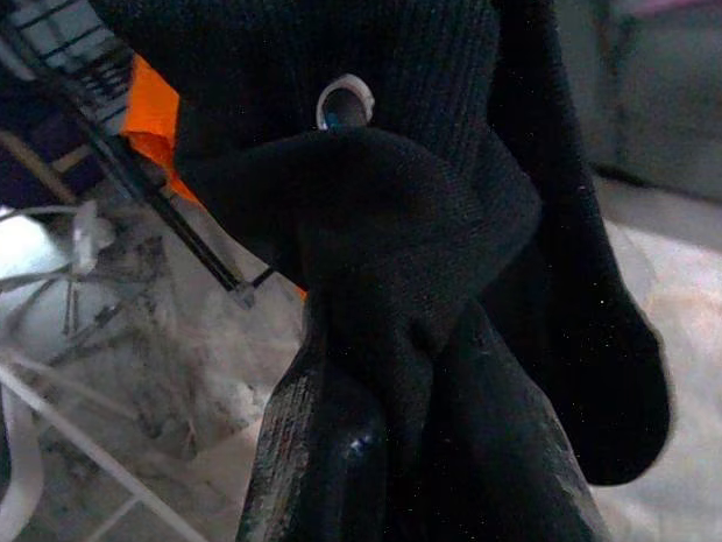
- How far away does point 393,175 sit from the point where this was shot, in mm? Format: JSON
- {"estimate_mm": 62}
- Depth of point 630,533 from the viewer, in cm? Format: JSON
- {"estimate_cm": 69}
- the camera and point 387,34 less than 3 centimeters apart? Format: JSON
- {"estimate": false}
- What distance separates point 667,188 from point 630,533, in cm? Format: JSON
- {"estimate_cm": 67}
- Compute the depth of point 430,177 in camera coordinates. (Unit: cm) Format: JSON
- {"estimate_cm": 6}
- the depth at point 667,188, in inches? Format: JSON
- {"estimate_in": 38}
